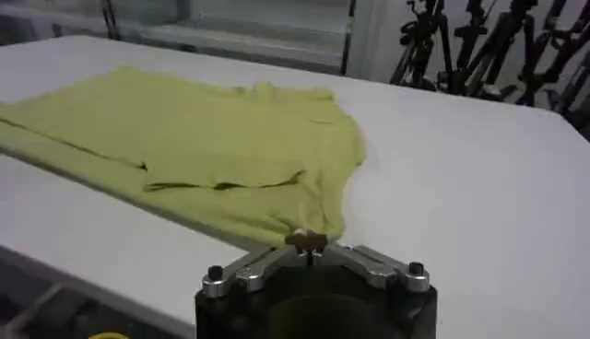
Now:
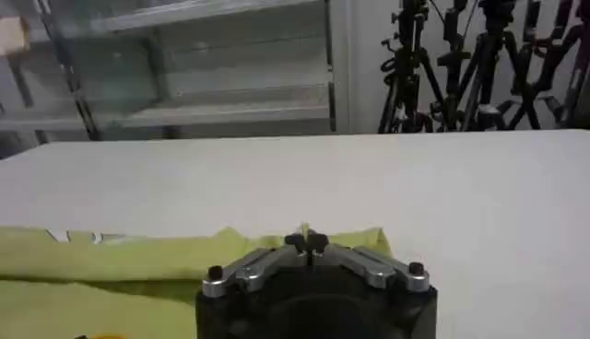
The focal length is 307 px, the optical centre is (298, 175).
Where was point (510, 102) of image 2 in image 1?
[514, 87]
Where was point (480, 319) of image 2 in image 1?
[401, 204]
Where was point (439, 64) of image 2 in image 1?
[455, 34]
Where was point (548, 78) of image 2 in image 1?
[557, 71]
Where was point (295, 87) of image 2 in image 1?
[315, 31]
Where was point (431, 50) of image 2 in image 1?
[451, 19]
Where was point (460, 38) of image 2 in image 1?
[482, 12]
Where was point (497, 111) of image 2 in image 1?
[499, 93]
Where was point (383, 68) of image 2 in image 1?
[403, 29]
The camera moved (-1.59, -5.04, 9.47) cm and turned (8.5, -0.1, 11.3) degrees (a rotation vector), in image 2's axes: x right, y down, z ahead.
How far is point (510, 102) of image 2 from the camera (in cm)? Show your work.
Match in image 1: (514, 87)
Lens distortion: small
Without the rotation = (514, 87) rotated by (-8.5, 0.1, -11.3) degrees = (490, 96)
Shift in x = 490 - 510 = -20 px
Pixels from centre = 490 - 298 = 192 px
Depth = (focal length · move right - pixels from centre · move ahead) / shift = (307 · (-1.59) - 192 · 9.47) / (-20) = (-488.13 - 1818.24) / (-20) = -2306.37 / (-20) = 115.3 cm
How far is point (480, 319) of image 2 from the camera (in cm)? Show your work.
Match in image 1: (401, 204)
Lens distortion: small
Without the rotation = (401, 204) rotated by (-8.5, 0.1, -11.3) degrees = (412, 229)
Shift in y = 229 - 319 = -90 px
Pixels from centre = 229 - 175 = 54 px
Depth = (focal length · move down - pixels from centre · move ahead) / shift = (307 · (-5.04) - 54 · 9.47) / (-90) = (-1547.28 - 511.38) / (-90) = -2058.66 / (-90) = 22.9 cm
